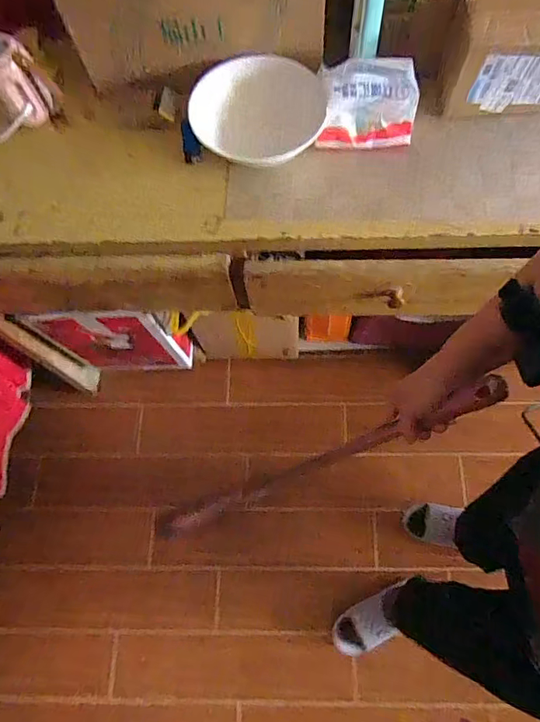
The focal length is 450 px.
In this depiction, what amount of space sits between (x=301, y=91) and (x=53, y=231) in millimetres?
413

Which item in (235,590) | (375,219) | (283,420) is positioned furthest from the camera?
(283,420)

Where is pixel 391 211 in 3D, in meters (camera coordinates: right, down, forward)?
(0.182, -0.219, 0.674)

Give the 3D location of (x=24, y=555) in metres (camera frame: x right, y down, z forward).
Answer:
(-0.633, 0.508, 1.178)

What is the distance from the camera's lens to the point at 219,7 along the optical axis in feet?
2.126

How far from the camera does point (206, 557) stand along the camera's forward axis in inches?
46.81

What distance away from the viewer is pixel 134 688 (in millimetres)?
1081

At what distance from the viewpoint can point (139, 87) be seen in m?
0.746

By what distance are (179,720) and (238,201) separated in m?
1.168

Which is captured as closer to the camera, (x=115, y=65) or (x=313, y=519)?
(x=115, y=65)

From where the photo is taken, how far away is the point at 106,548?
121.9cm

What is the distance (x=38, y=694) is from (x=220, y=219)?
120.2cm

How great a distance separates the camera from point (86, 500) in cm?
124.6

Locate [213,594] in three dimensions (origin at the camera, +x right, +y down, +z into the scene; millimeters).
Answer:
(-146, 612, 1164)

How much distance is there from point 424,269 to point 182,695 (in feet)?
3.668

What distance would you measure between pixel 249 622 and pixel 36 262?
0.978 meters

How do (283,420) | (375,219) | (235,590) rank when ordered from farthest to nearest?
1. (283,420)
2. (235,590)
3. (375,219)

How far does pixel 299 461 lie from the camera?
129.7cm

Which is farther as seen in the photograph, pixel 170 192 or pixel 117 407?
pixel 117 407

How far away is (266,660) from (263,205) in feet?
3.531

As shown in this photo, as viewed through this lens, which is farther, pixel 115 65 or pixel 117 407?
pixel 117 407

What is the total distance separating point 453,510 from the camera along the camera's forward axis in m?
1.176

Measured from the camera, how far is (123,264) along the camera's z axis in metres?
0.703
